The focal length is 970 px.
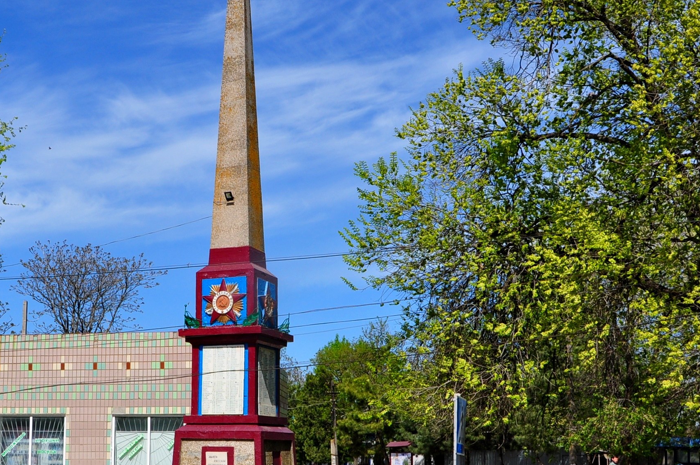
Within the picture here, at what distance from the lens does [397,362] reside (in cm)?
1617

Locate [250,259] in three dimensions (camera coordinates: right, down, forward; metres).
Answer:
(-2.14, 0.57, 20.53)

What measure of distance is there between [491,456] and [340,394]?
519 inches

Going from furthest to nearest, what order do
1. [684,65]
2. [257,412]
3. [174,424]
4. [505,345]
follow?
[174,424] → [257,412] → [505,345] → [684,65]

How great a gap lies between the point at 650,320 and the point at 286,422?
9.86m

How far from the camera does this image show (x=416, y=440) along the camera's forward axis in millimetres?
58346

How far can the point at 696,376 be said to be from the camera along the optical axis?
1237cm

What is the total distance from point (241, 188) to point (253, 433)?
5213mm

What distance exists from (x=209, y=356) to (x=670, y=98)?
11169 mm

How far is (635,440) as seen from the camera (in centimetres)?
1553

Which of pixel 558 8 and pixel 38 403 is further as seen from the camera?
pixel 38 403

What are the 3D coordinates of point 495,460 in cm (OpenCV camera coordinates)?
(889, 1408, 5997)

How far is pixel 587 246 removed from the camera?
12.4m

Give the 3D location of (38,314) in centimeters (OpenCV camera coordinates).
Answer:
(-1774, 465, 5359)

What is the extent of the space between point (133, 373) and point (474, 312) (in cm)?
1648

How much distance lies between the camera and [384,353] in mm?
19102

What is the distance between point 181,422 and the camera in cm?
2910

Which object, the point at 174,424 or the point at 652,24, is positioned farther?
the point at 174,424

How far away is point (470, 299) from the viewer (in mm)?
15816

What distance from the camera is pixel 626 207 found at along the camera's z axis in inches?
540

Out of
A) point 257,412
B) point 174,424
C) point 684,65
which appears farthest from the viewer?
point 174,424

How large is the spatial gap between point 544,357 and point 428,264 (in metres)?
2.37

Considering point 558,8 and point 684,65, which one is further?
point 558,8
